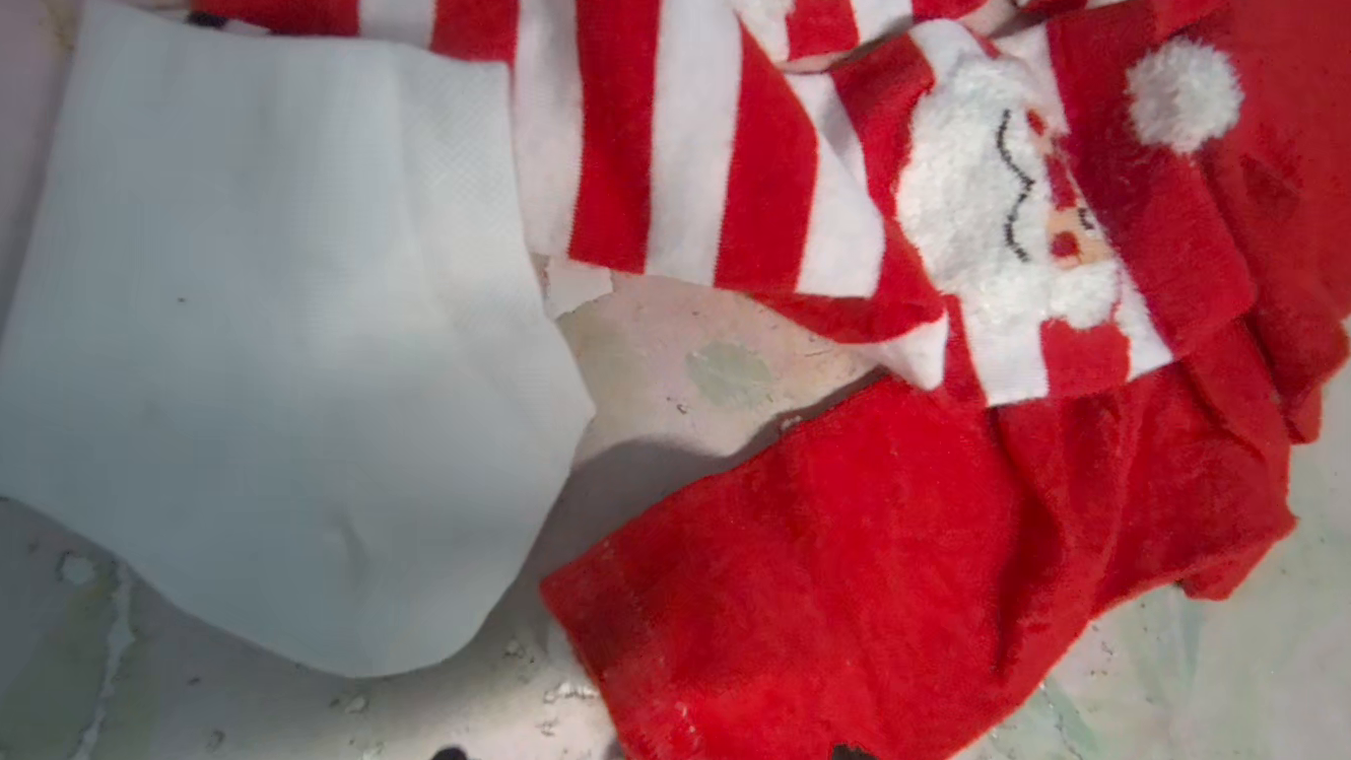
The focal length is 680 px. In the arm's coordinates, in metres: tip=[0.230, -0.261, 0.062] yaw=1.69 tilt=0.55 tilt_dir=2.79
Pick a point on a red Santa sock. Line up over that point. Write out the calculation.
Red Santa sock: pixel (859, 590)
Where the gripper would land: (607, 647)
Offset right in the picture ≈ 0.056 m
Offset up in the picture ≈ 0.005 m
Picture right, in the arm's axes = (cos(yaw), sin(yaw)) = (cos(1.69), sin(1.69)) = (-0.119, 0.993)
Picture up, in the arm's axes = (-sin(yaw), cos(yaw)) = (-0.993, -0.119)
Move = offset right · picture right + offset up · picture up = 0.056 · (-0.119, 0.993) + 0.005 · (-0.993, -0.119) = (-0.012, 0.055) m
Goal = tip + move = (0.230, -0.261) + (-0.012, 0.055) = (0.218, -0.206) m
Distance to move = √((-0.012)² + 0.055²) = 0.056 m
Lined up before the move (within 0.02 m)? 0.056 ≥ 0.02, so no
